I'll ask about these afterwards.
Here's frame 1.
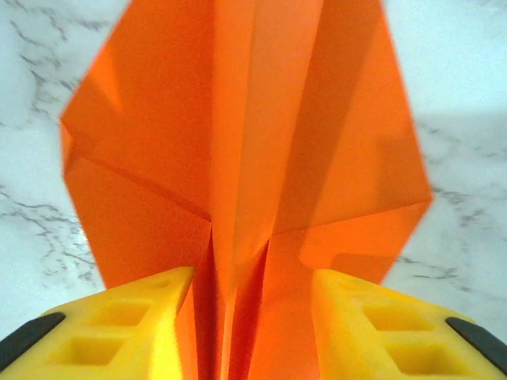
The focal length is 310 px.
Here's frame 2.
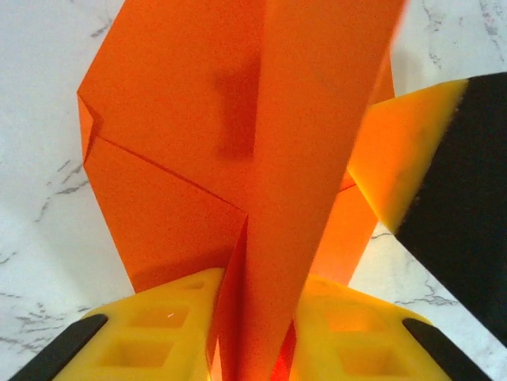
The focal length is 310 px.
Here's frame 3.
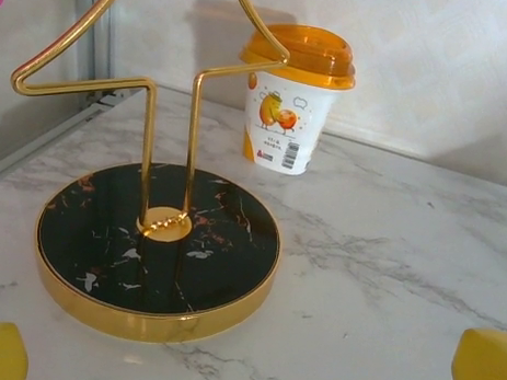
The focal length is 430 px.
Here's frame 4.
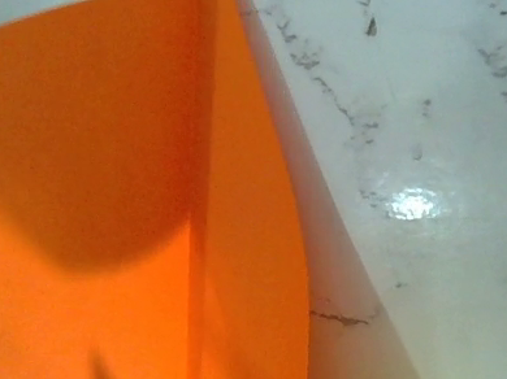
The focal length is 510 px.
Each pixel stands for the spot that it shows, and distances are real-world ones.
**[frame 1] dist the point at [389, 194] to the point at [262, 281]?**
5.2cm

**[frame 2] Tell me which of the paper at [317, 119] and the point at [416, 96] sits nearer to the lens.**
the paper at [317, 119]

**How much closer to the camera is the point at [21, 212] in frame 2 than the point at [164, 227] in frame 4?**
3.3cm

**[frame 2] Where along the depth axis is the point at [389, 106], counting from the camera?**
7.7cm

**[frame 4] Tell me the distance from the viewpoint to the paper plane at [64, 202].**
10.3cm

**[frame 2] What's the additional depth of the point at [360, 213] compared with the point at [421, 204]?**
4.0cm

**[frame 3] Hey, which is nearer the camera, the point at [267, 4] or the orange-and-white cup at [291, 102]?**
the orange-and-white cup at [291, 102]

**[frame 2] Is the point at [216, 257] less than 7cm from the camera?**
no

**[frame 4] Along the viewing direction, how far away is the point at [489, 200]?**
6.9cm

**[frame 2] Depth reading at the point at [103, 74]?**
7.8cm

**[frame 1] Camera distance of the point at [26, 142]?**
11.4cm

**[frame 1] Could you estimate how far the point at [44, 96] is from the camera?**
11.5cm

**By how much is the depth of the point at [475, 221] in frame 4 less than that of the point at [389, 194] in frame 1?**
3.5cm

